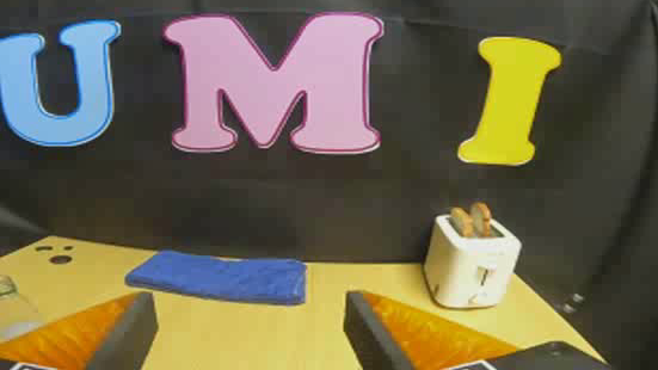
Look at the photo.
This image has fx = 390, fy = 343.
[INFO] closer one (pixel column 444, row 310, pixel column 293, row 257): Pixel column 444, row 310
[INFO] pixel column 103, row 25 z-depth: 57 cm
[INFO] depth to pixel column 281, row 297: 66 cm
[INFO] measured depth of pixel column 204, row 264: 75 cm
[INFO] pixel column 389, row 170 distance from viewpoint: 73 cm
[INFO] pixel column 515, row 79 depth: 66 cm
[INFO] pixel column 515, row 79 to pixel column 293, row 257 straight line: 62 cm
